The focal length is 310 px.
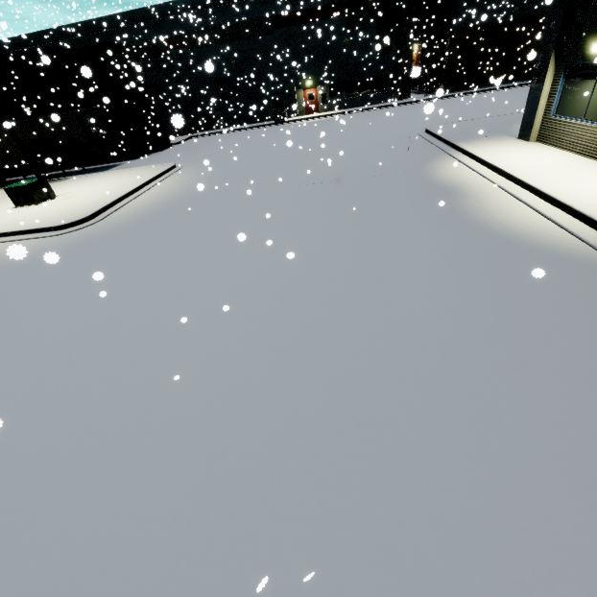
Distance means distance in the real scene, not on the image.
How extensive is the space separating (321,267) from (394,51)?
33814 millimetres

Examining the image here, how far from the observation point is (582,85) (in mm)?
9766

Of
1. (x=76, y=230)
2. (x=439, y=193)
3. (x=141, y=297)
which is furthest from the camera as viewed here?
(x=76, y=230)

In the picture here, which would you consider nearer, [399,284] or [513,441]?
[513,441]

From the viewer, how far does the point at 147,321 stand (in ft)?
20.4

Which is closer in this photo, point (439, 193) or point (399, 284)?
point (399, 284)

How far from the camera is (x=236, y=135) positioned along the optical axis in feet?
97.7

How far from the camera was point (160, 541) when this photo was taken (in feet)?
9.98

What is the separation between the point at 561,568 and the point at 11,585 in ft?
16.1

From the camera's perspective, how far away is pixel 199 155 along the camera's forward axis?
23298mm

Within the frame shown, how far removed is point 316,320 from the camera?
547 centimetres

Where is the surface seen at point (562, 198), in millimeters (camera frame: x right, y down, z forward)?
(6367, -2416, 7408)

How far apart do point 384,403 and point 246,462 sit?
1830 millimetres

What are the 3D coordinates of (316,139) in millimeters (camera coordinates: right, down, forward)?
(1224, -11014, 21332)

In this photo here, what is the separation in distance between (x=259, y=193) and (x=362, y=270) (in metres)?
7.58

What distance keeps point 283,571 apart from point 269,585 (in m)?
0.15

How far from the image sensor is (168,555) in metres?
2.94

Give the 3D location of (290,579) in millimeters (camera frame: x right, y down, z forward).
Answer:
(-72, 2441, 2662)

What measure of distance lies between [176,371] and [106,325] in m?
2.49

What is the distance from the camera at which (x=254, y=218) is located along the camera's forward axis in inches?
403

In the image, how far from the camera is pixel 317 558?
2.75 m

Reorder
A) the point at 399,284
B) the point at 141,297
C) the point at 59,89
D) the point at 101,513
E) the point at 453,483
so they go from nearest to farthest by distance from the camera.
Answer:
the point at 453,483 < the point at 101,513 < the point at 399,284 < the point at 141,297 < the point at 59,89

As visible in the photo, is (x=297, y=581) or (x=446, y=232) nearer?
(x=297, y=581)
